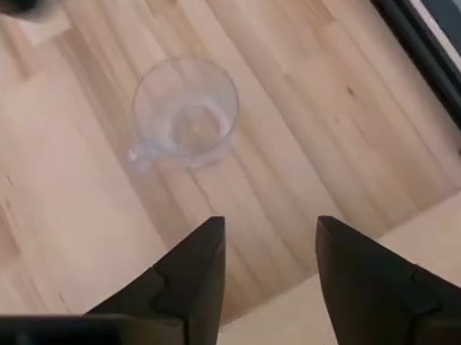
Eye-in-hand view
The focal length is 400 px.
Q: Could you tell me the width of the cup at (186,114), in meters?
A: 0.094 m
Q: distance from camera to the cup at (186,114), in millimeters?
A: 356 mm
